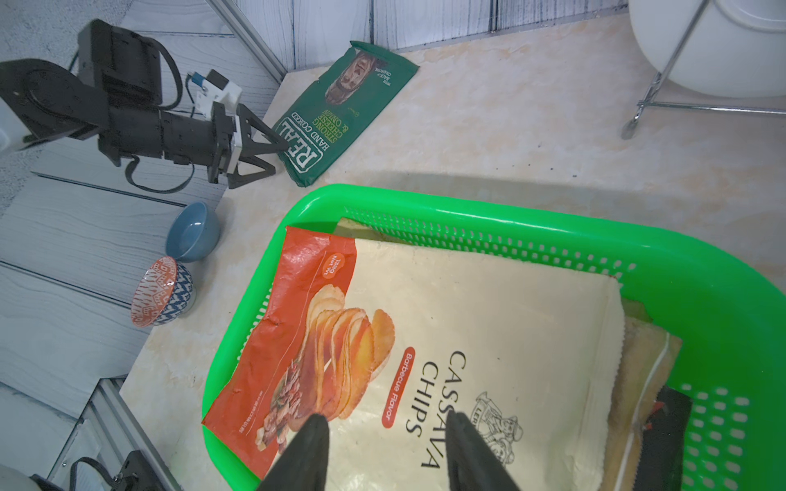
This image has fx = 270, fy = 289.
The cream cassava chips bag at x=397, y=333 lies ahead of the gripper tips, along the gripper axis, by 10 centimeters.
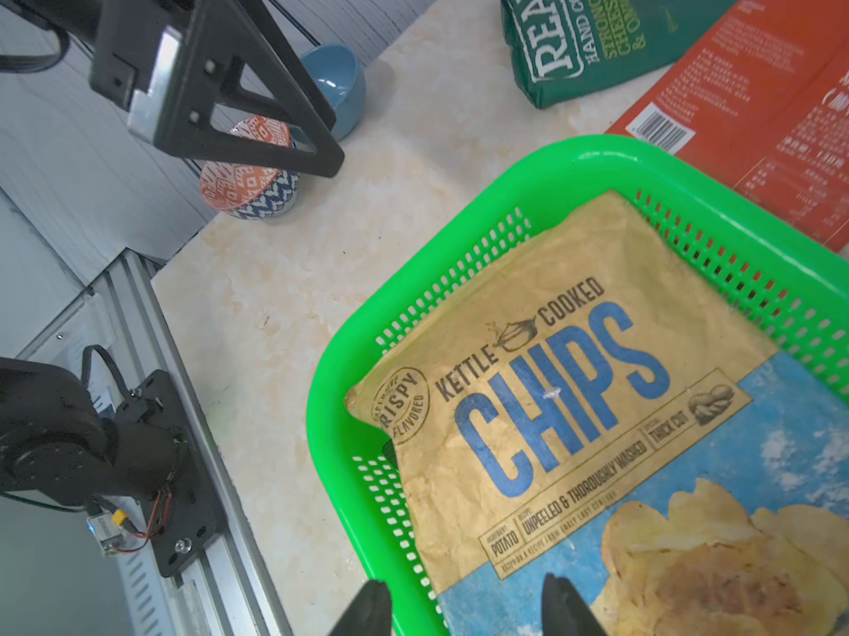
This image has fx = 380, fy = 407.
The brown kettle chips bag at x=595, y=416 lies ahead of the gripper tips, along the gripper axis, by 10 centimeters.
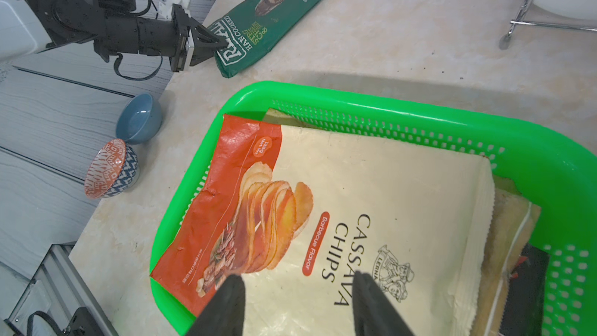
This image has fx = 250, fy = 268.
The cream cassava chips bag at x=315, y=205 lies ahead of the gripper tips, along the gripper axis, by 11 centimeters.
